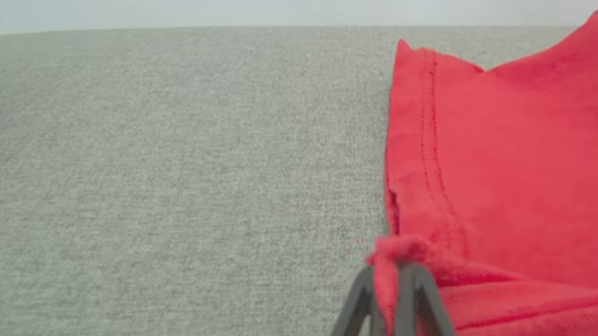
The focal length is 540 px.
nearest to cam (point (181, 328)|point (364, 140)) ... Point (181, 328)
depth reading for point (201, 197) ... 7 in
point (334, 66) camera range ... 11 in
